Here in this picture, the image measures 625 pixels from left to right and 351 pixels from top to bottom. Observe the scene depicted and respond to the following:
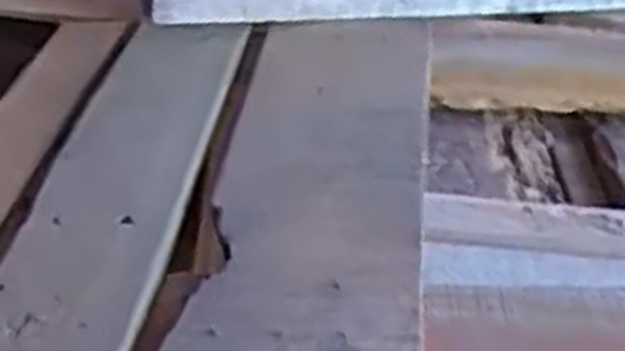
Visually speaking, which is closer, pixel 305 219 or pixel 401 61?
pixel 305 219

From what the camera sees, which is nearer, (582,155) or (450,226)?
(450,226)

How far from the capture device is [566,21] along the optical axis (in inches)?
39.23

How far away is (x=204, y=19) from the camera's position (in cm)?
89.8

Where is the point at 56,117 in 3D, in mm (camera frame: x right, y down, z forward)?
(-178, -40, 783)

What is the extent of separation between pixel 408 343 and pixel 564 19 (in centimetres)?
53.8

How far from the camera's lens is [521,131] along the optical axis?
2.943 feet

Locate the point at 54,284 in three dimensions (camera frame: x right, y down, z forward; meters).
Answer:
(-0.135, 0.057, 0.584)

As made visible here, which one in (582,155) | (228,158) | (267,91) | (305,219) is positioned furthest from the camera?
(582,155)

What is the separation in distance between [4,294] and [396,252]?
0.21m

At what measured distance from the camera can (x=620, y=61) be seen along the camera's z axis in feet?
2.94

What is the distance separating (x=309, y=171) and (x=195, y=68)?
0.680ft

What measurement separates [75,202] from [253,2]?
28.7cm

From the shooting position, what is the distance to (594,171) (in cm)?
86.1

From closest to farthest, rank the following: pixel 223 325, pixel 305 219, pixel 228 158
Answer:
1. pixel 223 325
2. pixel 305 219
3. pixel 228 158

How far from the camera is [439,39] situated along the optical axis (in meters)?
0.94

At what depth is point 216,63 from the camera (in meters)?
0.88

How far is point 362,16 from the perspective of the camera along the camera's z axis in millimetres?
938

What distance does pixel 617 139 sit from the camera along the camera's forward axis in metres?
0.89

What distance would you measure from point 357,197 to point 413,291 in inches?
4.16

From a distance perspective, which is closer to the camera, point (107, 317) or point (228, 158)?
point (107, 317)

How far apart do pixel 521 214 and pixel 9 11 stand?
0.57 meters

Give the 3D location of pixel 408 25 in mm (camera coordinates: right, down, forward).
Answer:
(79, -124, 943)
